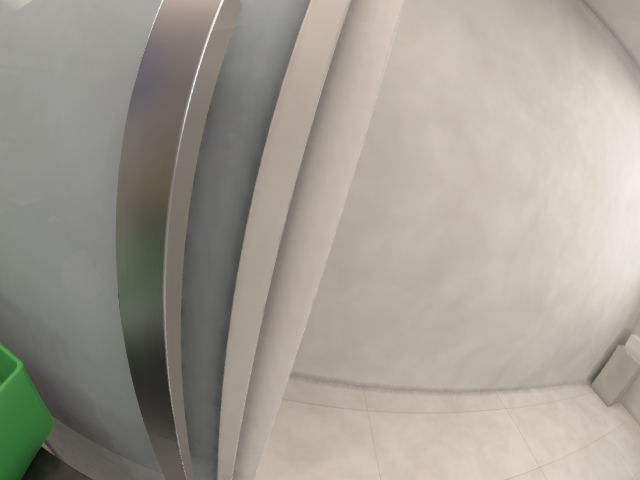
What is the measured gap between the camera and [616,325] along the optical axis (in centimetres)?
165.0

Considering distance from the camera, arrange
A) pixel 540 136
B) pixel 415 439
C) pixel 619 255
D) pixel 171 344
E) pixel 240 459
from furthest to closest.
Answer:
pixel 619 255 → pixel 415 439 → pixel 540 136 → pixel 240 459 → pixel 171 344

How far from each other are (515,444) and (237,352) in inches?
84.02

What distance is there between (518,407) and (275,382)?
7.887ft

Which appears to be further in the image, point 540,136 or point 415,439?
point 415,439

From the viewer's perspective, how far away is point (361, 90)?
171 mm

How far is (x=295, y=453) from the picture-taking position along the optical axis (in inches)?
40.92

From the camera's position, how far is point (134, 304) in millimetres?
155

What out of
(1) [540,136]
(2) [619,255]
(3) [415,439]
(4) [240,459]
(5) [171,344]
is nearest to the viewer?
(5) [171,344]

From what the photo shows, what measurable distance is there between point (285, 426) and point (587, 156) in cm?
236.8

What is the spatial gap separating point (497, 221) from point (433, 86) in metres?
0.754

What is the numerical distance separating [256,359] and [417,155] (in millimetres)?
1136

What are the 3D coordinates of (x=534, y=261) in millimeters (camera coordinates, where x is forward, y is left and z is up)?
(1338, -1302, -130)

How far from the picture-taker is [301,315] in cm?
22.8

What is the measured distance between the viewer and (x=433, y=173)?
46.10 inches

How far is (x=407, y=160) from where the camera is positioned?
1152 mm

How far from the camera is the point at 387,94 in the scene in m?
1.055

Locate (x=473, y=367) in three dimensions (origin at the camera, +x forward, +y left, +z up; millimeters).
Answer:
(1596, -1070, -889)

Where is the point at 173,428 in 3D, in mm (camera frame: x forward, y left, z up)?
(205, 145, -187)

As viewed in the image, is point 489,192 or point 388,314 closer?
point 489,192

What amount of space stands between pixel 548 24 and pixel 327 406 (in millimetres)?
2580

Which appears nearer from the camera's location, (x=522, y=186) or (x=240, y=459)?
(x=240, y=459)

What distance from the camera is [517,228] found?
1266 millimetres
